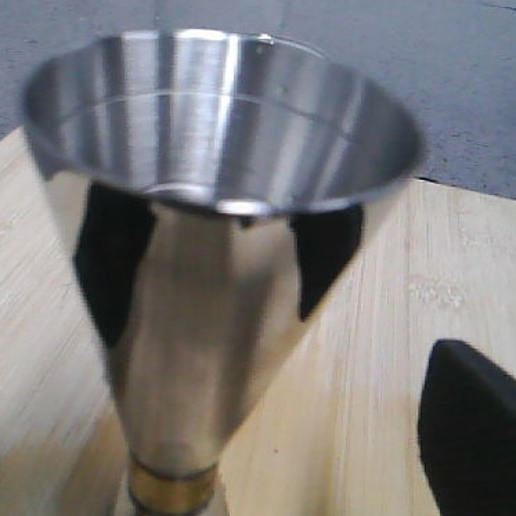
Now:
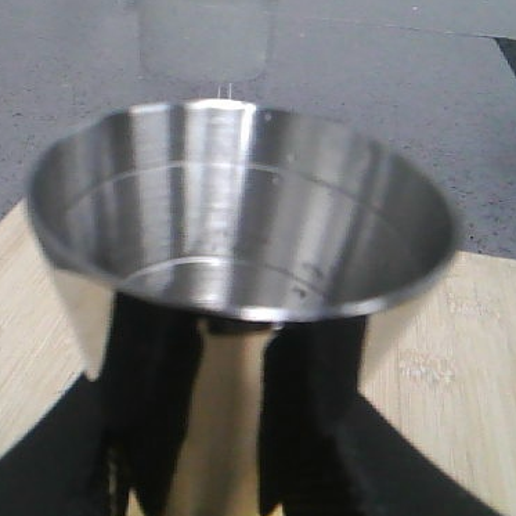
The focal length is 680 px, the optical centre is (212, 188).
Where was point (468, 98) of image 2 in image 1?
[487, 62]
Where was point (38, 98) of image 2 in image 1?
[53, 29]
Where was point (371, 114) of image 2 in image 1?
[389, 68]
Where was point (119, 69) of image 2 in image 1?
[136, 9]
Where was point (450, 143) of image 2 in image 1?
[467, 100]
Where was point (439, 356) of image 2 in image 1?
[448, 282]
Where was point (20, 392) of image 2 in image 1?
[27, 281]
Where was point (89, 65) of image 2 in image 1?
[105, 3]
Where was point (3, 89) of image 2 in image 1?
[18, 17]
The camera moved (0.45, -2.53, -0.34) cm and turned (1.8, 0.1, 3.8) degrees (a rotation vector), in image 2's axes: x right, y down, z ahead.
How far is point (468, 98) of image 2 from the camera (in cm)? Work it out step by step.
Match in image 1: (487, 62)
Lens distortion: small
Without the rotation = (487, 62) rotated by (-1.8, -0.1, -3.8) degrees = (476, 66)
Parallax in y = 66 - 98 = -32 px
Pixels from centre = 66 - 188 = -122 px
Depth = (focal length · move down - pixels from centre · move ahead) / parallax = (680 · (-2.53) - (-122) · (-0.34)) / (-32) = (-1720.4 - 41.48) / (-32) = -1761.88 / (-32) = 55.1 cm
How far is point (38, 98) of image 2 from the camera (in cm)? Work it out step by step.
Match in image 1: (53, 29)
Lens distortion: small
Without the rotation = (53, 29) rotated by (-1.8, -0.1, -3.8) degrees = (43, 62)
Parallax in y = 62 - 98 = -36 px
Pixels from centre = 62 - 188 = -126 px
Depth = (focal length · move down - pixels from centre · move ahead) / parallax = (680 · (-2.53) - (-126) · (-0.34)) / (-36) = (-1720.4 - 42.84) / (-36) = -1763.24 / (-36) = 49.0 cm
